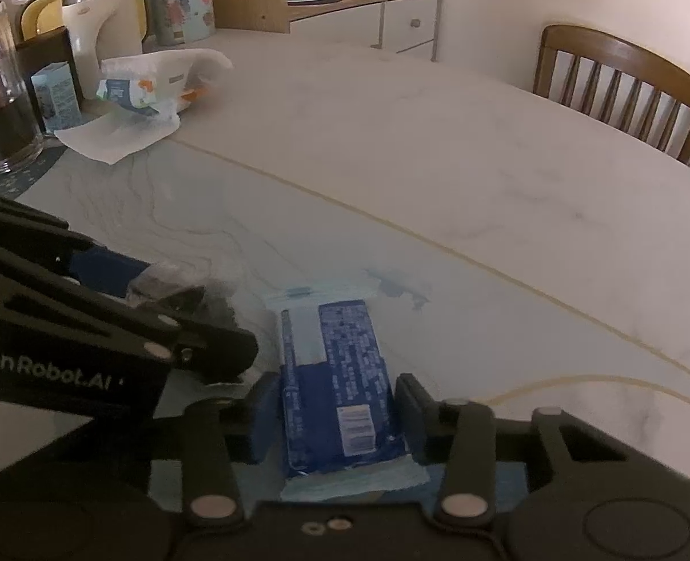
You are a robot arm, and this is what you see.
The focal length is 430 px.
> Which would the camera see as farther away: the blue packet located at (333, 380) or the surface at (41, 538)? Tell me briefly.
The blue packet located at (333, 380), by depth.
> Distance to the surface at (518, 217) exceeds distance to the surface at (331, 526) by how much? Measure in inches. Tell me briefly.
8.0 inches behind.
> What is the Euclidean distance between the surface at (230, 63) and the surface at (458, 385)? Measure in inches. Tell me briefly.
Straight line: 12.7 inches.
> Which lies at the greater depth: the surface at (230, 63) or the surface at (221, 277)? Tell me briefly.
the surface at (230, 63)
